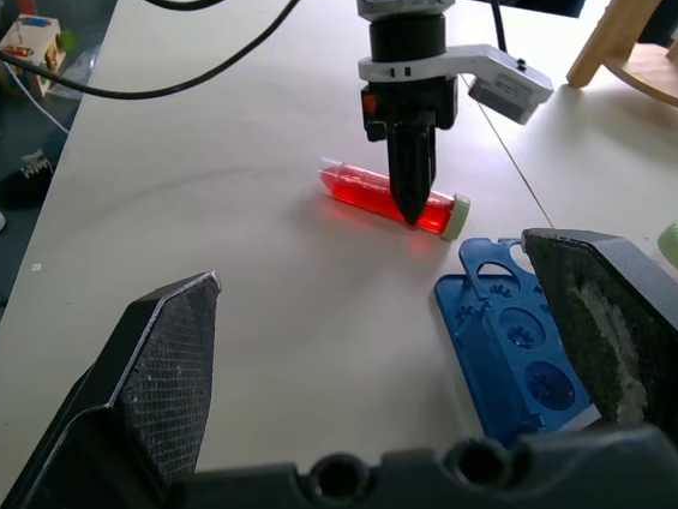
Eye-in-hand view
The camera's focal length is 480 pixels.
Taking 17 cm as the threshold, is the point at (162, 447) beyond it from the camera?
Nope.

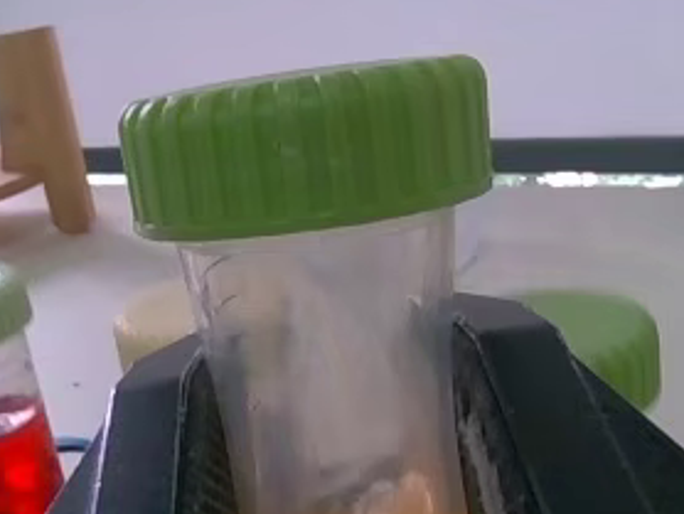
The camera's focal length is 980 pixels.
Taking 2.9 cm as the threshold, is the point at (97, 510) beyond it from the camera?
Yep.

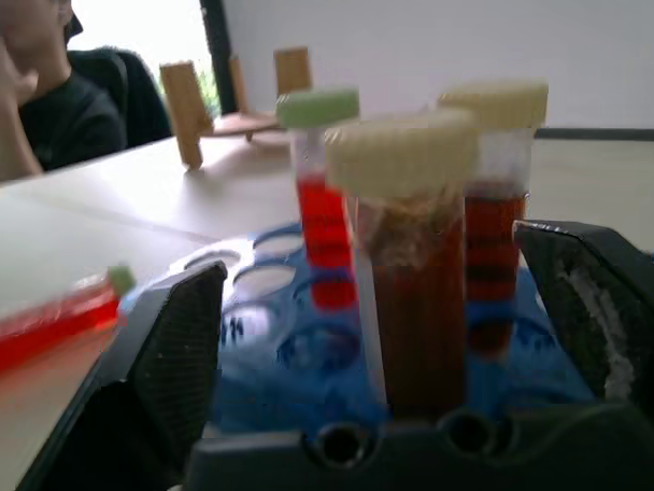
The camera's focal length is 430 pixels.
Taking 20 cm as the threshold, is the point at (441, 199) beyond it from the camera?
Nope.

